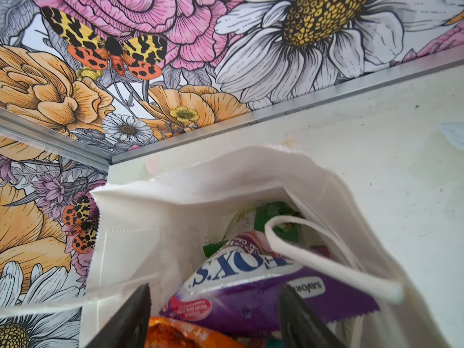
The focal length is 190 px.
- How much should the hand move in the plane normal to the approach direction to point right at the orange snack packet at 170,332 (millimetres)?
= 25 left; 40 down
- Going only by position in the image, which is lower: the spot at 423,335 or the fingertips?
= The spot at 423,335.
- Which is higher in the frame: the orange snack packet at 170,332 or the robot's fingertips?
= The robot's fingertips.
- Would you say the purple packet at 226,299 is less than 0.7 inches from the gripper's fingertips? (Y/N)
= N.
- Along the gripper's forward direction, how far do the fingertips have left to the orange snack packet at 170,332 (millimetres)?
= 6
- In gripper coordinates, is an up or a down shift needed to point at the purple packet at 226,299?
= down
